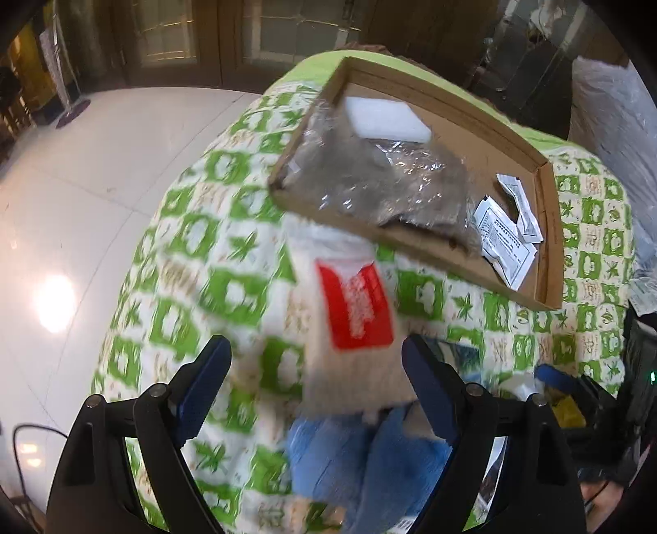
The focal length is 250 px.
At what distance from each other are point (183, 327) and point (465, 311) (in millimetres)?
221

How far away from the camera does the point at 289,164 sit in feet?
0.495

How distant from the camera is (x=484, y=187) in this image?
21.9 cm

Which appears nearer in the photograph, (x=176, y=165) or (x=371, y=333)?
(x=371, y=333)

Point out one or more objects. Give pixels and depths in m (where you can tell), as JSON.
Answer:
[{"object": "white foam block", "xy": [386, 117], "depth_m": 0.198}, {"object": "red label", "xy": [349, 312], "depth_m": 0.140}, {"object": "shiny tiled floor", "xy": [82, 206]}, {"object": "shallow cardboard tray", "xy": [548, 230]}, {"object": "blue cloth", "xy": [370, 460], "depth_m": 0.106}]

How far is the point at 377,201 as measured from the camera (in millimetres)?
173

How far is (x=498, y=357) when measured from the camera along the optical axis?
182mm

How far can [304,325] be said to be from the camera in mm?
165

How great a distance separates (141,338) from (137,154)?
1.011 m

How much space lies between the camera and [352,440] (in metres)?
0.114

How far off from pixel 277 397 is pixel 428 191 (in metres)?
0.179

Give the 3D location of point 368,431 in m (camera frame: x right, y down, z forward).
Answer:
(0.028, 0.089, 0.117)

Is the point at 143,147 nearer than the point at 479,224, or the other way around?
the point at 479,224

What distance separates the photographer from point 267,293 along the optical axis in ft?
0.548

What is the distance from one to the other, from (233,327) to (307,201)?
9.4 cm

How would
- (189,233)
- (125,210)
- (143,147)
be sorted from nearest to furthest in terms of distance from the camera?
(189,233)
(125,210)
(143,147)

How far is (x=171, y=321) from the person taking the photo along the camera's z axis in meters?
0.148

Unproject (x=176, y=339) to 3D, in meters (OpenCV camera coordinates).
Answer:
(-0.094, 0.047, 0.144)
